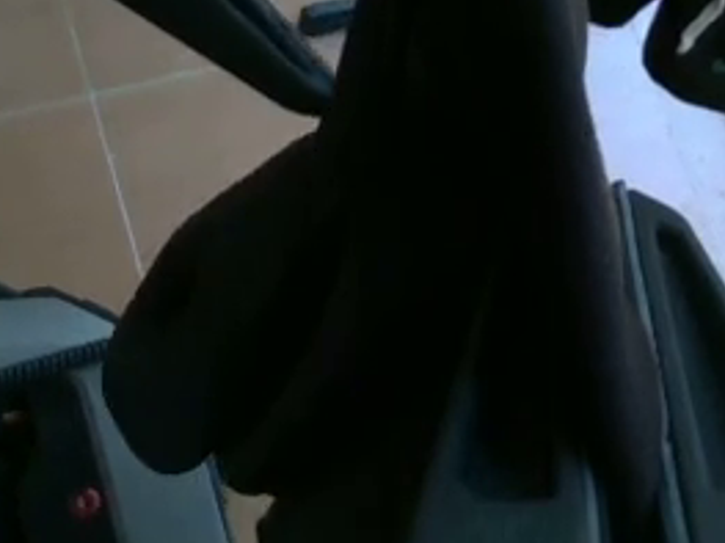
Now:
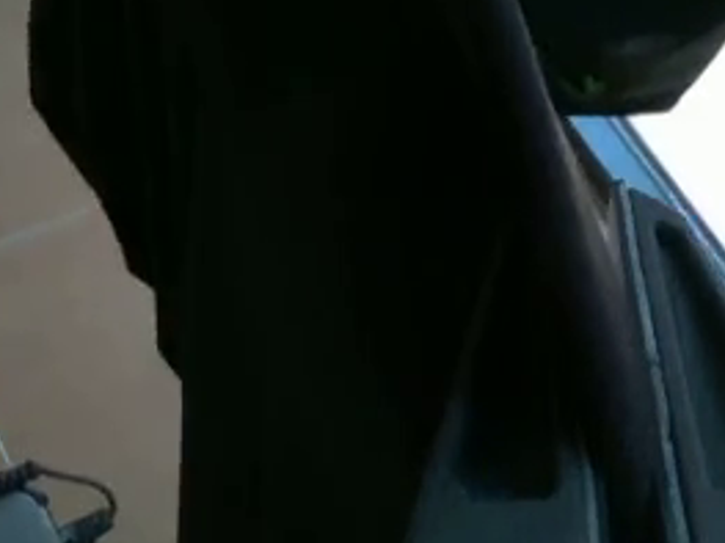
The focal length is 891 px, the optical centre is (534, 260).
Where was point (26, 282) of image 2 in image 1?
[185, 126]
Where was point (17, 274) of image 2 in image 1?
[178, 117]
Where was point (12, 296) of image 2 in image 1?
[170, 138]
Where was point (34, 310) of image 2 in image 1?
[189, 156]
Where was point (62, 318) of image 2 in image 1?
[213, 169]
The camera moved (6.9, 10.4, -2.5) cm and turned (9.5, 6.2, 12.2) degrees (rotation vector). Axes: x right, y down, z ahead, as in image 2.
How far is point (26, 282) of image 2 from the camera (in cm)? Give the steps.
In image 1: (185, 126)
Lens distortion: small
Without the rotation = (185, 126) rotated by (-9.5, -6.2, -12.2) degrees = (65, 361)
Parallax in y = 361 - 282 = 79 px
Pixels from centre = 361 - 260 = 101 px
Depth = (focal length · move down - pixels from centre · move ahead) / parallax = (891 · 10.4 - 101 · (-2.5)) / 79 = (9266.4 - (-252.5)) / 79 = 9518.9 / 79 = 120.5 cm
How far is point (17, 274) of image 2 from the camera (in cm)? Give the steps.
In image 1: (178, 117)
Lens distortion: small
Without the rotation = (178, 117) rotated by (-9.5, -6.2, -12.2) degrees = (56, 354)
Parallax in y = 354 - 274 = 80 px
Pixels from centre = 354 - 260 = 94 px
Depth = (focal length · move down - pixels from centre · move ahead) / parallax = (891 · 10.4 - 94 · (-2.5)) / 80 = (9266.4 - (-235)) / 80 = 9501.4 / 80 = 118.8 cm
